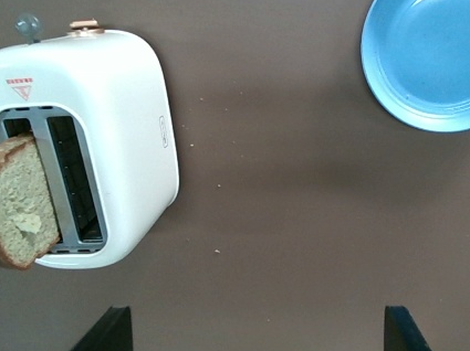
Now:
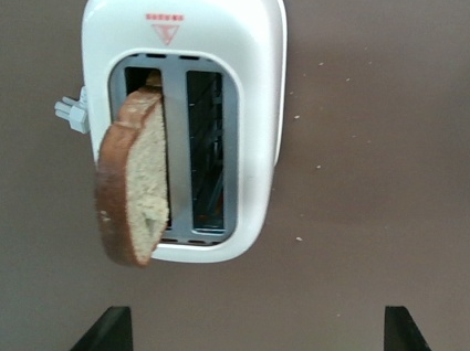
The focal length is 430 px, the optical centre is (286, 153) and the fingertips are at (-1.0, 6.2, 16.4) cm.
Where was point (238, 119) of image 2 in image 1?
[88, 149]
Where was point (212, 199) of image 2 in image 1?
[94, 215]
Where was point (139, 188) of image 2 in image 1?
[9, 207]
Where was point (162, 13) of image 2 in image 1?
[17, 78]
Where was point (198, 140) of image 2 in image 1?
[77, 170]
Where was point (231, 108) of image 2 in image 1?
[83, 141]
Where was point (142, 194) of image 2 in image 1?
[13, 212]
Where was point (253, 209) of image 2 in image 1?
[118, 219]
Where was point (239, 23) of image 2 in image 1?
[72, 78]
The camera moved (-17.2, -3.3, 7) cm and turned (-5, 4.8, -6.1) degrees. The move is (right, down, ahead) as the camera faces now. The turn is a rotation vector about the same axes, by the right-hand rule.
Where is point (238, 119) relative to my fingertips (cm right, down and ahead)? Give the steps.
Match in image 1: (88, 149)
Lens distortion: small
Without the rotation = (88, 149) rotated by (5, -4.8, 6.1) degrees = (45, 86)
Shift in x = 45 − 238 = -193 px
Pixels from centre = 45 − 286 = -241 px
Depth = (focal length × move right − pixels from centre × move ahead) / shift = (430 × (-17.2) − (-241) × 7) / (-193) = (-7396 − (-1687)) / (-193) = -5709 / (-193) = 29.6 cm
Right of the camera = (x − centre x) × depth / focal length = (238 − 286) × 29.6 / 430 = -3.3 cm
Down from the camera = (y − centre y) × depth / focal length = (119 − 153) × 29.6 / 430 = -2.3 cm
From the fingertips = (right, down, depth) − fingertips = (-3.3, -2.3, 29.6) − (-1.0, 6.2, 16.4) = (-2.3, -8.5, 13.2) cm
Between the fingers? no
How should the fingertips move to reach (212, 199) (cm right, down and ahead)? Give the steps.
Match in image 1: (94, 215)
Lens distortion: small
Without the rotation = (94, 215) rotated by (5, -4.8, 6.1) degrees = (47, 156)
Shift in x = 47 − 212 = -165 px
Pixels from centre = 47 − 286 = -239 px
Depth = (focal length × move right − pixels from centre × move ahead) / shift = (430 × (-17.2) − (-239) × 7) / (-165) = (-7396 − (-1673)) / (-165) = -5723 / (-165) = 34.7 cm
Right of the camera = (x − centre x) × depth / focal length = (212 − 286) × 34.7 / 430 = -6.0 cm
Down from the camera = (y − centre y) × depth / focal length = (199 − 153) × 34.7 / 430 = 3.7 cm
From the fingertips = (right, down, depth) − fingertips = (-6.0, 3.7, 34.7) − (-1.0, 6.2, 16.4) = (-5.0, -2.5, 18.3) cm
Between the fingers? no
